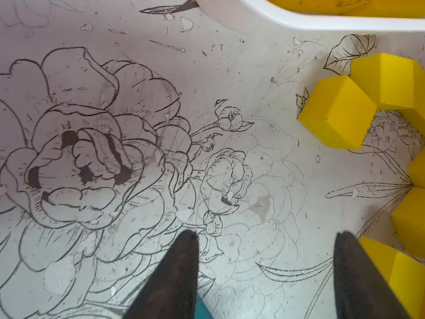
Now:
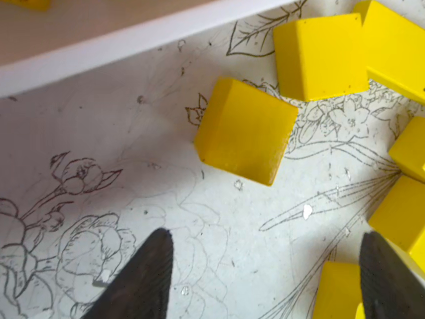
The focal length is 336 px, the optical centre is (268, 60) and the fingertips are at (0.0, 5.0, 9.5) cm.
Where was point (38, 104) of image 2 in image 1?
[216, 62]
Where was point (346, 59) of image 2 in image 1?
[402, 84]
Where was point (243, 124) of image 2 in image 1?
[348, 106]
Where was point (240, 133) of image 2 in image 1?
[345, 111]
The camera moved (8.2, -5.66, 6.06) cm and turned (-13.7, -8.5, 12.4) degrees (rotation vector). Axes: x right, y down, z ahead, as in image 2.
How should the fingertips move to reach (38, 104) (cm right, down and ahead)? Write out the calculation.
Same point in image 1: (216, 62)
Lens distortion: small
Corrected for the turn = (216, 62) rotated by (13.7, 8.5, -12.4) degrees = (258, -13)
Shift in x = 258 - 38 = 220 px
Pixels from centre = 258 - 268 = -10 px
Depth = (focal length * move right - pixels from centre * move ahead) / shift = (336 * 8.2 - (-10) * 6.06) / 220 = (2755.2 - (-60.6)) / 220 = 2815.8 / 220 = 12.8 cm
Right of the camera = (x - centre x) * depth / focal length = (38 - 268) * 12.8 / 336 = -8.8 cm
Down from the camera = (y - centre y) * depth / focal length = (104 - 60) * 12.8 / 336 = 1.7 cm
Offset = (right, down, depth) - fingertips = (-8.8, 1.7, 12.8) - (0.0, 5.0, 9.5) = (-8.8, -3.3, 3.3) cm
If I closed now, would that point be between the fingertips? no
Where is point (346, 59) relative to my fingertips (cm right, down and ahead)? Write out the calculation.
Same point in image 1: (402, 84)
Lens distortion: small
Corrected for the turn = (402, 84) rotated by (13.7, 8.5, -12.4) degrees = (461, -36)
Shift in x = 461 - 346 = 115 px
Pixels from centre = 461 - 268 = 193 px
Depth = (focal length * move right - pixels from centre * move ahead) / shift = (336 * 8.2 - 193 * 6.06) / 115 = (2755.2 - 1169.58) / 115 = 1585.62 / 115 = 13.8 cm
Right of the camera = (x - centre x) * depth / focal length = (346 - 268) * 13.8 / 336 = 3.2 cm
Down from the camera = (y - centre y) * depth / focal length = (59 - 60) * 13.8 / 336 = 0.0 cm
Offset = (right, down, depth) - fingertips = (3.2, 0.0, 13.8) - (0.0, 5.0, 9.5) = (3.2, -5.0, 4.3) cm
If I closed now, would that point be between the fingertips? no
